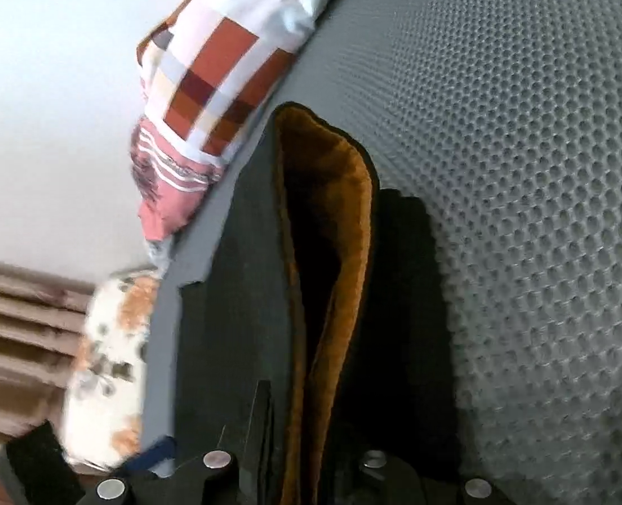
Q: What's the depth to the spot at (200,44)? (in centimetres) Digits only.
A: 32.7
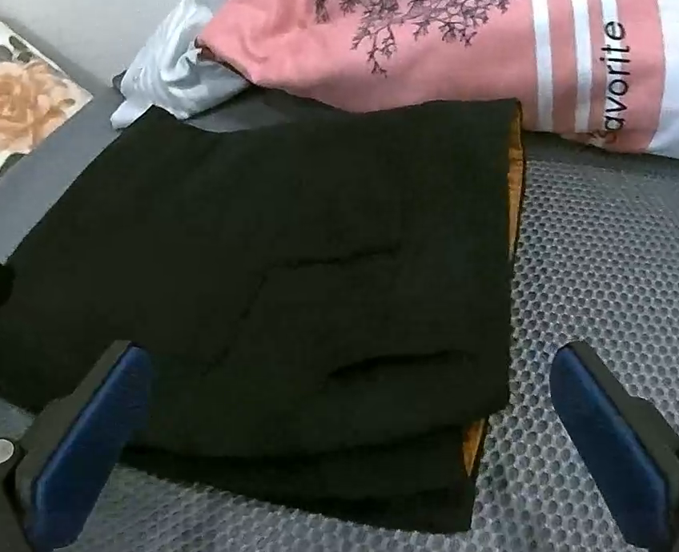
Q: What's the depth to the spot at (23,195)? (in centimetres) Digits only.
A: 34.7
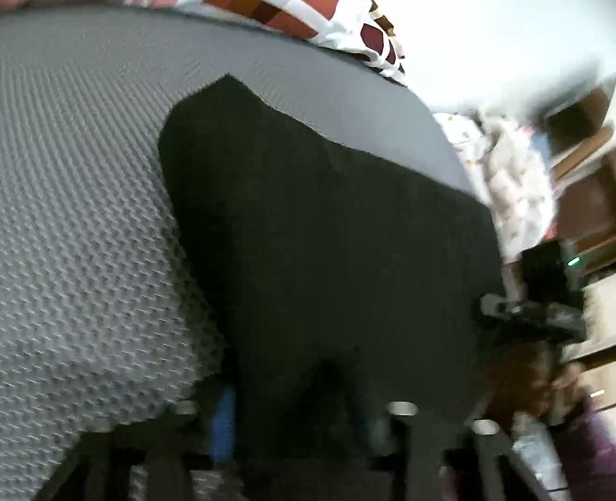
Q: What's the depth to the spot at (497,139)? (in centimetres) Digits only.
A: 80.2
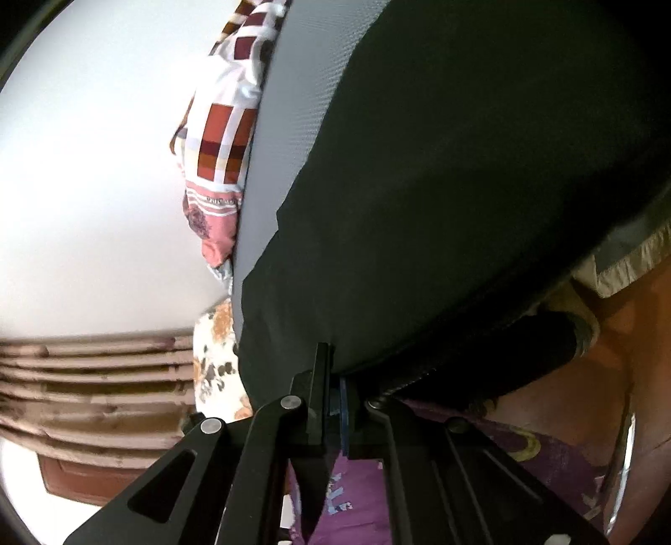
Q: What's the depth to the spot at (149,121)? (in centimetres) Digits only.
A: 43.3
